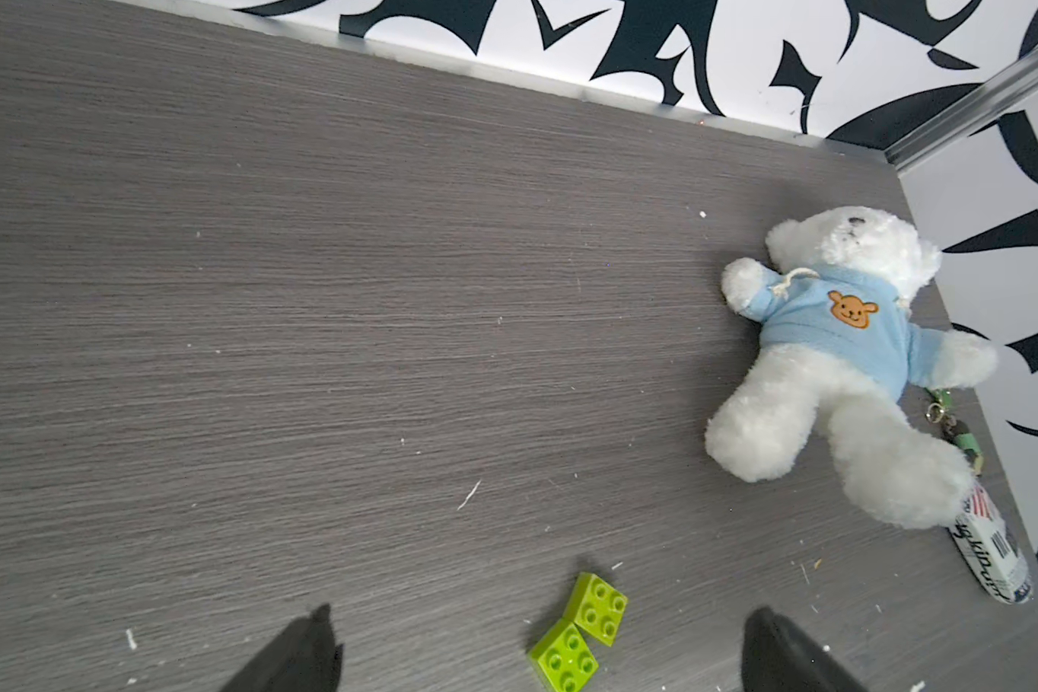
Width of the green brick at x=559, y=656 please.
In reality, the green brick at x=559, y=656 is 3.9 centimetres wide.
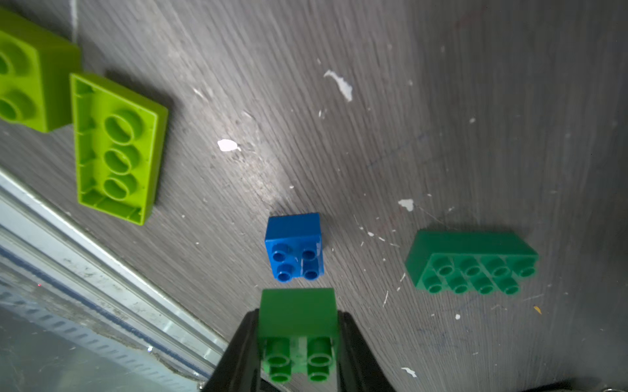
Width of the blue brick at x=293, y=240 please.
In reality, the blue brick at x=293, y=240 is 3.1 centimetres wide.
